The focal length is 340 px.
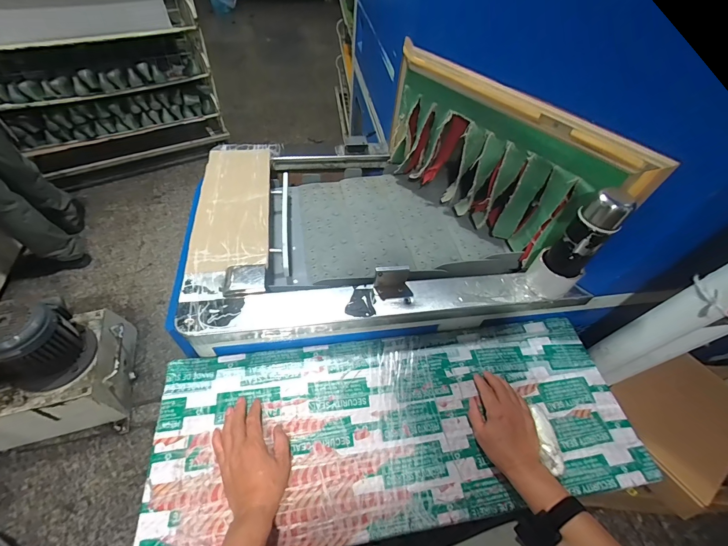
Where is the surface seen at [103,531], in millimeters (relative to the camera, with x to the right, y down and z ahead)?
(-775, 767, 996)

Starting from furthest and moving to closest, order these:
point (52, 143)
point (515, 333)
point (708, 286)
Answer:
point (52, 143)
point (515, 333)
point (708, 286)

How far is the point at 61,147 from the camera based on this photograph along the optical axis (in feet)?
5.508

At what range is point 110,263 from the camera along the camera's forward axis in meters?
1.558

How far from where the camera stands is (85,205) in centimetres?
178.3

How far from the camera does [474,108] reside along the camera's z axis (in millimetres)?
716

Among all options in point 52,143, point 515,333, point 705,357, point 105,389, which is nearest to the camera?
point 515,333

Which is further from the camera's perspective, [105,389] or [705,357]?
[705,357]

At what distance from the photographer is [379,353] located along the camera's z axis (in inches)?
26.40

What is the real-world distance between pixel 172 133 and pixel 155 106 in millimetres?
155

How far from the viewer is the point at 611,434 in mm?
609

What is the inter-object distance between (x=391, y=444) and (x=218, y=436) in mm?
288

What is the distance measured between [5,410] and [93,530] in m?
0.432

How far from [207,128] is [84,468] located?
5.949ft

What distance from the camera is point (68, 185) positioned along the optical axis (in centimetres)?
181.5

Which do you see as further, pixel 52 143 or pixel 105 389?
pixel 52 143

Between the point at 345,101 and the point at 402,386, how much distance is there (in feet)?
7.178

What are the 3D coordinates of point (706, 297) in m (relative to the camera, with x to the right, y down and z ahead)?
(0.540, 0.039, 0.530)

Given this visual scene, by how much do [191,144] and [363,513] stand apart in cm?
214.2

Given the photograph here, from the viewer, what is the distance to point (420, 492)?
1.752 feet

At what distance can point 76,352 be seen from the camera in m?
1.015

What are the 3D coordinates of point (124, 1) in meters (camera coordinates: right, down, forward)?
(-1.110, -1.257, 1.557)

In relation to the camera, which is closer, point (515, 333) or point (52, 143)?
point (515, 333)
